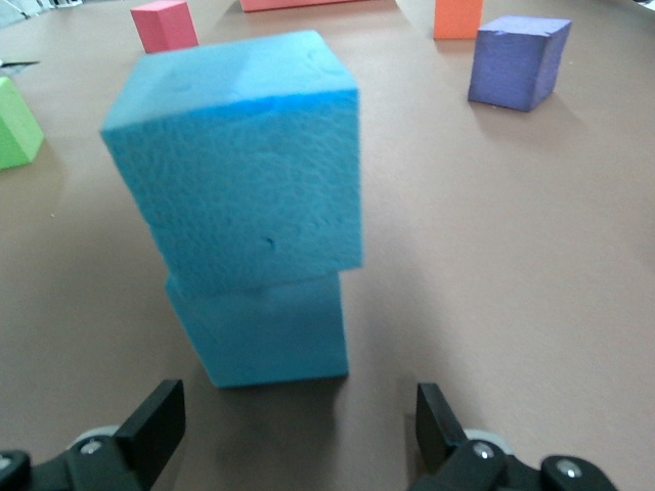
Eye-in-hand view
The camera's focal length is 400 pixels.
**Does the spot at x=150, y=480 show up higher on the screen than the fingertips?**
No.

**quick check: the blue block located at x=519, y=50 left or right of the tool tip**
right

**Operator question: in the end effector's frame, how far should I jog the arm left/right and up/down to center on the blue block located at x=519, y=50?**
Right 17.1 centimeters / up 20.4 centimeters.

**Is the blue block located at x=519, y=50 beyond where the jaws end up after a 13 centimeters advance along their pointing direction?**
Yes.

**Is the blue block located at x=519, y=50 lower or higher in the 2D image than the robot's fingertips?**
Higher.

